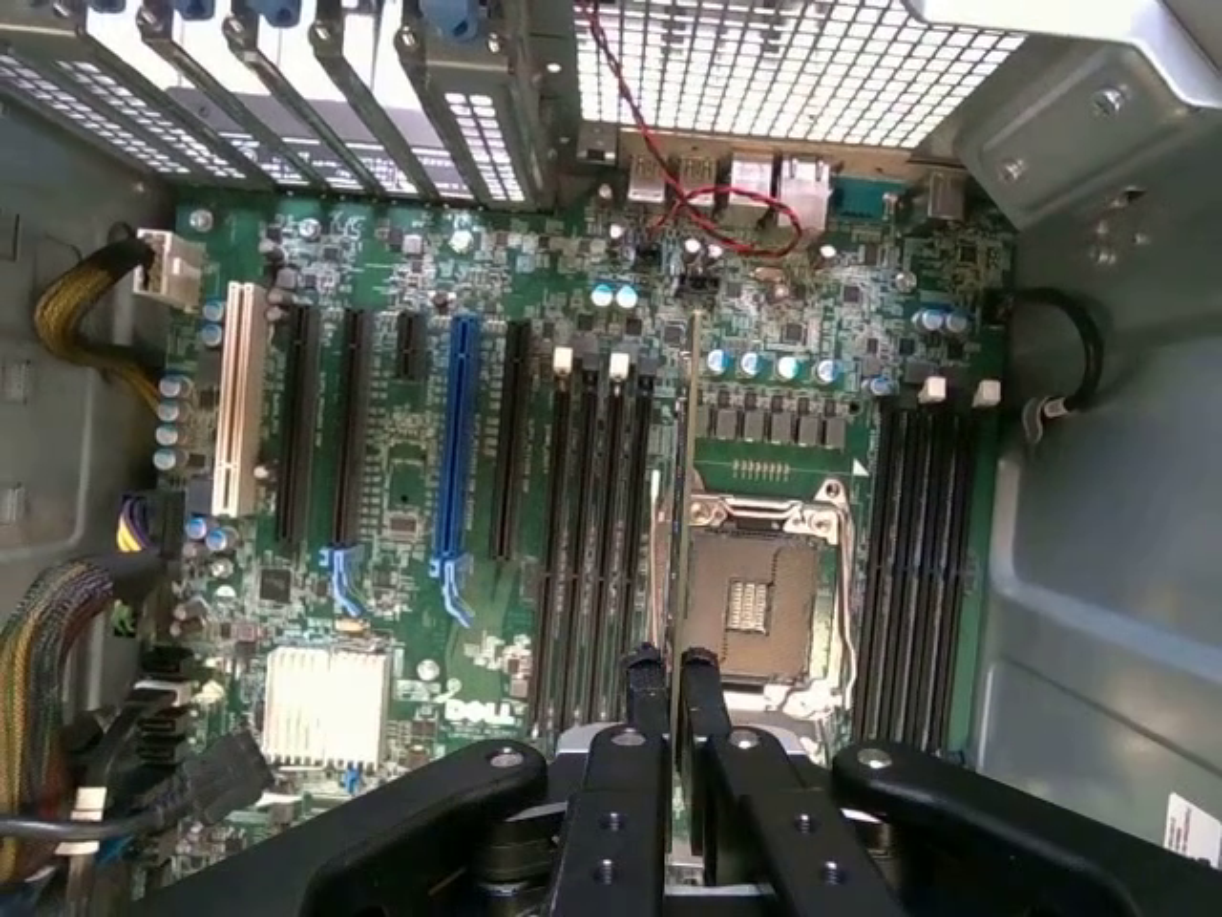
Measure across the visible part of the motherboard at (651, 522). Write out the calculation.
Actual size ≈ 30.4 cm
Endpoints: (185, 534), (985, 514)
Size in pixels = √((985 - 185)² + (534 - 514)²) = 800 px
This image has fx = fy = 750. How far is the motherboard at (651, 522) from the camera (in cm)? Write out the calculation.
Distance = focal length × actual size / size in pixels = 750 × 30.4 / 800 = 28.5 cm
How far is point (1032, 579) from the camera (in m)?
0.265
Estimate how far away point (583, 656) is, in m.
0.286
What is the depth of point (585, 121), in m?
0.247
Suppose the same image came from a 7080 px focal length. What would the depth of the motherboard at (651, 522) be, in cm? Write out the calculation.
Distance = focal length × actual size / size in pixels = 7080 × 30.4 / 800 = 269.0 cm
